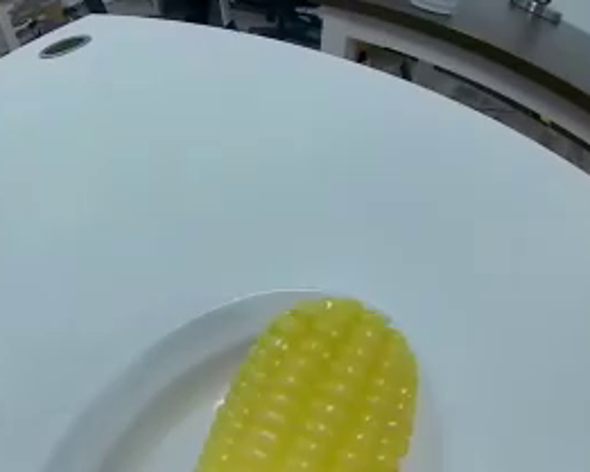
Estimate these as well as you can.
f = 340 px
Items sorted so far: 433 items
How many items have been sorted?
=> 433 items have been sorted so far.
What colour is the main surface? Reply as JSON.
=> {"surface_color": "white"}
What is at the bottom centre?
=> A yellow corn cob
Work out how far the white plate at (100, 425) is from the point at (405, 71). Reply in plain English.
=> 2.270 meters
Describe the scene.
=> A yellow corn cob rests on a white plate on a smooth white table. A dark-rimmed oval fitting is set into the table near its far left edge. Behind it are a dark-topped counter and some indistinct clutter.
